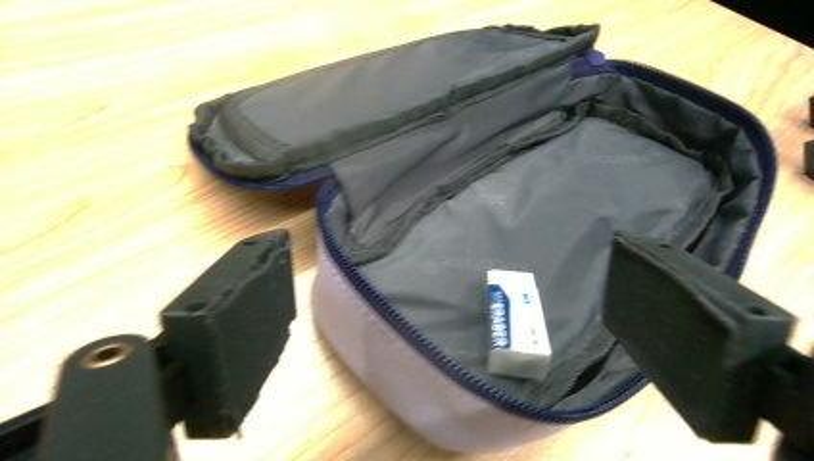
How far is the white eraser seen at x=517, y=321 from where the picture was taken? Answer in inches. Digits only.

5.4

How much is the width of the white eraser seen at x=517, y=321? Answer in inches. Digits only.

0.7

